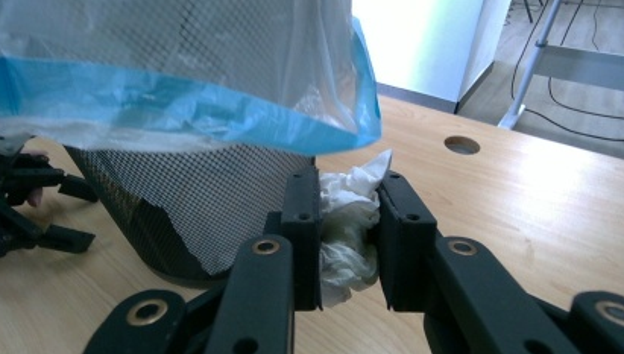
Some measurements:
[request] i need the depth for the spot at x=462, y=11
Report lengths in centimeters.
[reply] 149.6 cm.
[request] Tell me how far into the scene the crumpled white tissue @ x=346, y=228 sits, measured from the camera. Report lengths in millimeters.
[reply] 94 mm.
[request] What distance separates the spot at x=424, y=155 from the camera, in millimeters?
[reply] 456 mm.
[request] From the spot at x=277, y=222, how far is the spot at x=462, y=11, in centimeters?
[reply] 175.2 cm.
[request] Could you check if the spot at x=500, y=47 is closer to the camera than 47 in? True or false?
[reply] False.
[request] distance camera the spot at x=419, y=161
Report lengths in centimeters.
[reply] 44.6 cm.
